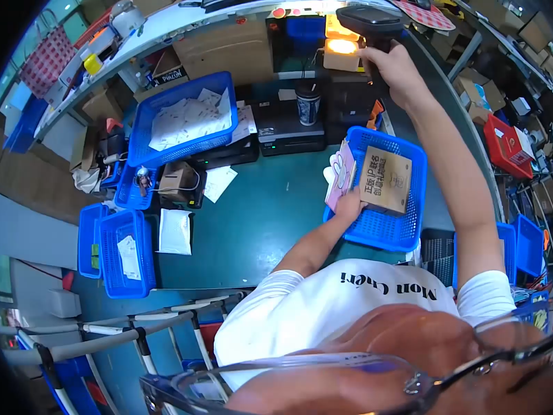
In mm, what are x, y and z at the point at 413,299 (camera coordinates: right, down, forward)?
(176, 122, 218)

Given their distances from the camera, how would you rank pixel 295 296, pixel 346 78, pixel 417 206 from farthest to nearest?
pixel 417 206
pixel 346 78
pixel 295 296

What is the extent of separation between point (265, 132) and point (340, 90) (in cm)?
31.7

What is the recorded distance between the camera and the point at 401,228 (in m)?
0.66

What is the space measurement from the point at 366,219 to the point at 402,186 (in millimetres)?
186

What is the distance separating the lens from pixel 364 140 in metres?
0.74

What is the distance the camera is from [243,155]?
2.639 ft

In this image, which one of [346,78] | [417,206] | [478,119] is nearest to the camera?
[346,78]

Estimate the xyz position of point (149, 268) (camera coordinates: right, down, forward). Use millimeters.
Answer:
(-509, 233, 713)

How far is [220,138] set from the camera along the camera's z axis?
0.72 metres

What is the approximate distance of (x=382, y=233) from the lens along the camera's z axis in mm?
702

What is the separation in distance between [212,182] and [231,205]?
13.9cm

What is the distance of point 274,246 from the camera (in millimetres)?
777

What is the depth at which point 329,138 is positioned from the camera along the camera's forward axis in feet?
2.56

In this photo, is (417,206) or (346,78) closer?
(346,78)

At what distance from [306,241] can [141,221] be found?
0.64 meters

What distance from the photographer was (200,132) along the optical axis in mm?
716

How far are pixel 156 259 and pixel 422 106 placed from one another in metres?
0.96

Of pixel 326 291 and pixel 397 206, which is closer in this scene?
pixel 326 291

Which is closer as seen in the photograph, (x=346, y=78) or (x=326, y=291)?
(x=326, y=291)

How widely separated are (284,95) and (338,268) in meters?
0.87

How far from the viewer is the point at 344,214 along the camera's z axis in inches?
24.25

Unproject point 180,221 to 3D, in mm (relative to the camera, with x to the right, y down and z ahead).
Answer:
(-387, 54, 800)
